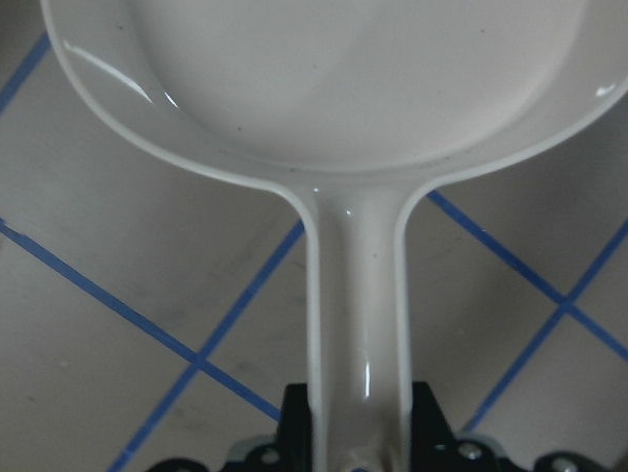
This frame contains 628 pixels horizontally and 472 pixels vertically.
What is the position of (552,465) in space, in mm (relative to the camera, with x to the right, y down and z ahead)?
(52, 50, 104)

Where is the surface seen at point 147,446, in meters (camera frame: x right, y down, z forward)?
(-0.145, 0.183, 0.421)

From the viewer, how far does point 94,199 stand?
393 millimetres

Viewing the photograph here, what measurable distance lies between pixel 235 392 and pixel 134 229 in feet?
0.54

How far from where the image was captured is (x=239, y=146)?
199mm

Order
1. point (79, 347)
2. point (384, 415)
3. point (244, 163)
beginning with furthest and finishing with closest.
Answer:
point (79, 347), point (244, 163), point (384, 415)

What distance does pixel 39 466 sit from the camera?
0.41 metres

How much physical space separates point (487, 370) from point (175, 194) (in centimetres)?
31.8

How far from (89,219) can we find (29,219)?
46 mm

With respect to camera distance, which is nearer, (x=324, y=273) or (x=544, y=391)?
(x=324, y=273)

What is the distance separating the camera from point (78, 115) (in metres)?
0.38

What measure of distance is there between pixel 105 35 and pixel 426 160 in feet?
0.44

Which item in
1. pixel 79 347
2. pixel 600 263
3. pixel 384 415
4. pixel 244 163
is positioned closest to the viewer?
pixel 384 415

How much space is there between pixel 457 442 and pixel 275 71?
15.2cm

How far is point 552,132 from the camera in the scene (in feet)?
0.55

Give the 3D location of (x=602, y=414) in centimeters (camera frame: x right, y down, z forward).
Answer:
(27.6, 17.1, 45.5)

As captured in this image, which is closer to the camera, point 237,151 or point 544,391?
point 237,151

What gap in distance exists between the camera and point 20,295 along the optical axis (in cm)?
39.7

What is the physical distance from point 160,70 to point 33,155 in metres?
0.25

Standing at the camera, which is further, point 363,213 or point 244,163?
point 244,163

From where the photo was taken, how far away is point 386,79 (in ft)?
0.65

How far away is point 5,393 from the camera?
15.95 inches

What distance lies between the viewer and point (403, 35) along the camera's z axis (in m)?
0.20
